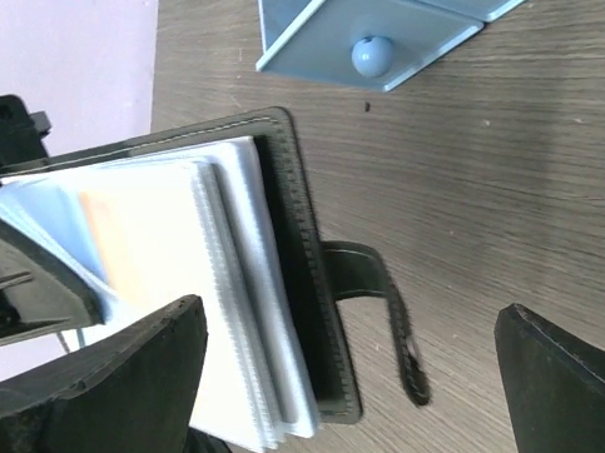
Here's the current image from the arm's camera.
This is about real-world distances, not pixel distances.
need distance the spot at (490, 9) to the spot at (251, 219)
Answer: 0.149 metres
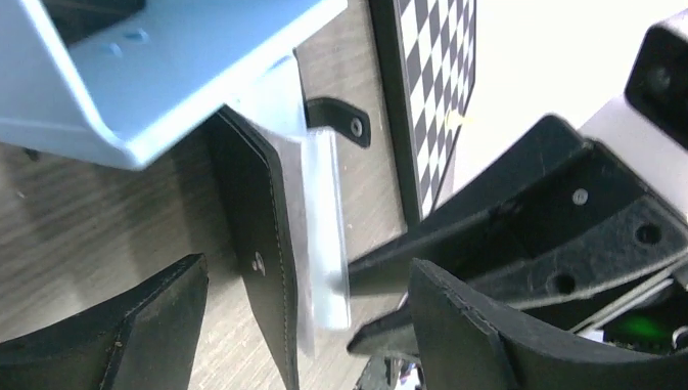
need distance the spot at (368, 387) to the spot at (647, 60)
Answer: 0.393 metres
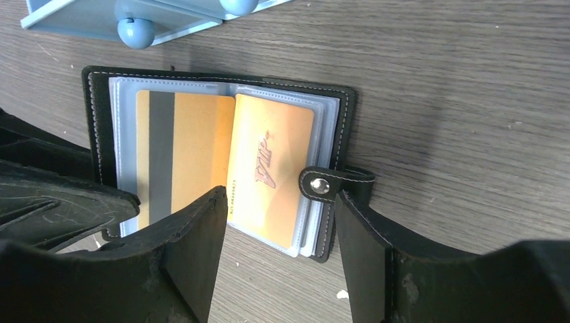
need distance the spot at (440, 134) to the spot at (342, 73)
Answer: 0.057 metres
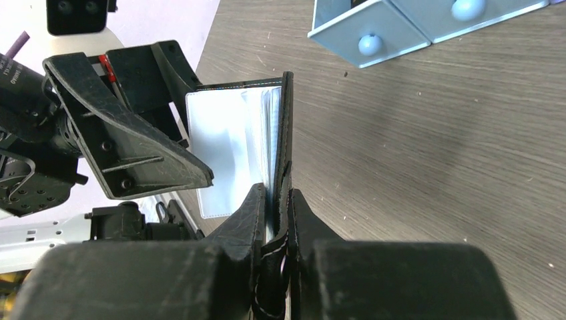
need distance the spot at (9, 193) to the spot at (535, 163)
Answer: 0.426 metres
